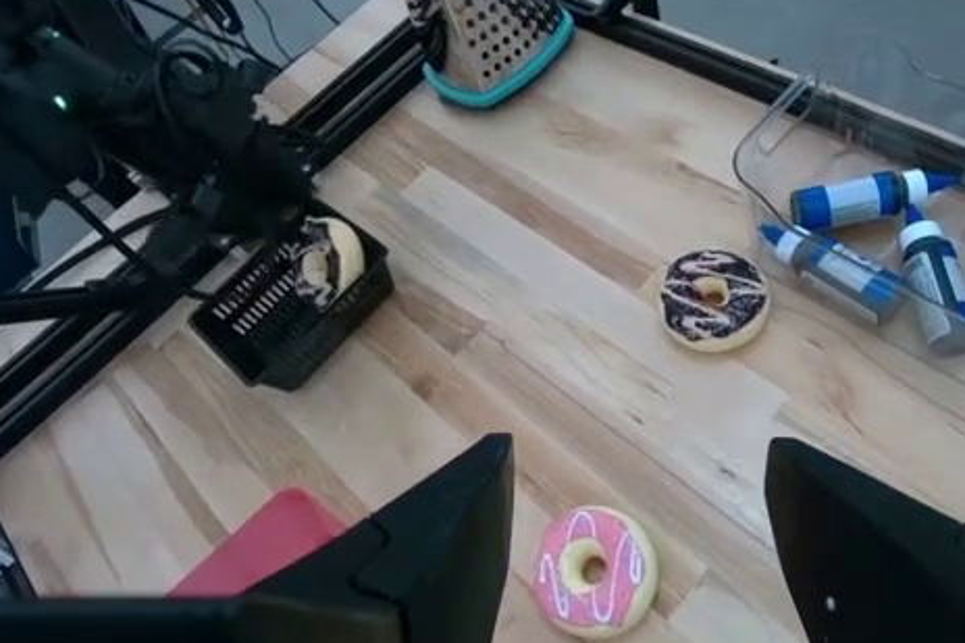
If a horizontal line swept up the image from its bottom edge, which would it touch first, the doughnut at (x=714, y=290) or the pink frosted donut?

the pink frosted donut

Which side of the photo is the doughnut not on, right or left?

left

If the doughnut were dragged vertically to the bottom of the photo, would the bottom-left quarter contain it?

no

